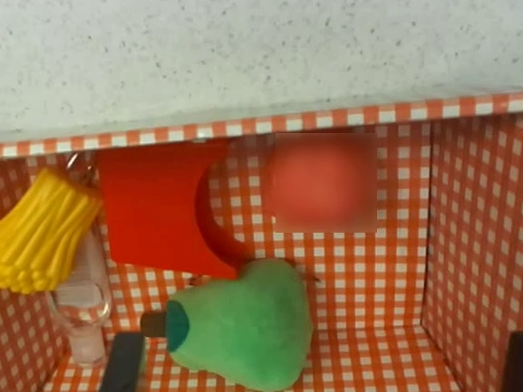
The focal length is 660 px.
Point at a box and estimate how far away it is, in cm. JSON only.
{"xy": [488, 307], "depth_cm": 29.9}
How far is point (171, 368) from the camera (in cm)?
38.5
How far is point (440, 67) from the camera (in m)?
0.315
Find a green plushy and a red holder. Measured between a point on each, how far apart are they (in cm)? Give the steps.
Green plushy: pixel (244, 325), depth ≈ 32.8 cm
Red holder: pixel (160, 207), depth ≈ 32.3 cm
Gap across the image ≈ 7.1 cm
Depth gap = 32.8 − 32.3 = 0.5 cm
Total distance = √(gap across the image² + depth gap²) = √(7.1² + 0.5²) = 7.1 cm
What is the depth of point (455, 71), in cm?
31.5
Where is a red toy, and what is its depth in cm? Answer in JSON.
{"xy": [323, 183], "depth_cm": 28.9}
